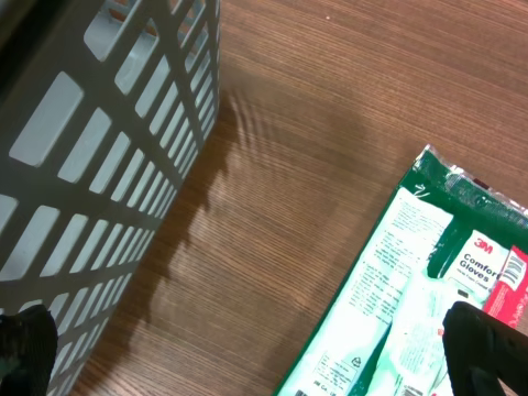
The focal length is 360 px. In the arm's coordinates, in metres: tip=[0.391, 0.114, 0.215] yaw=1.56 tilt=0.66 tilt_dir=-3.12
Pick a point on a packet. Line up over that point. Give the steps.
Packet: at (444, 208)
Going straight down, the gripper lands at: (262, 289)
Gap right in the picture ≈ 0.165 m
Gap up in the picture ≈ 0.074 m
Picture right, in the arm's axes = (cos(yaw), sin(yaw)) = (cos(1.56), sin(1.56)) = (0.011, 1.000)
Picture up, in the arm's axes = (-sin(yaw), cos(yaw)) = (-1.000, 0.011)
Move = gap right * picture right + gap up * picture up = 0.165 * (0.011, 1.000) + 0.074 * (-1.000, 0.011) = (-0.072, 0.166) m
New position = tip + move = (0.391, 0.114) + (-0.072, 0.166) = (0.319, 0.280) m
Distance to move = sqrt((-0.072)^2 + 0.166^2) = 0.181 m
Already lined up (within 0.02 m)? 0.181 >= 0.02, so no
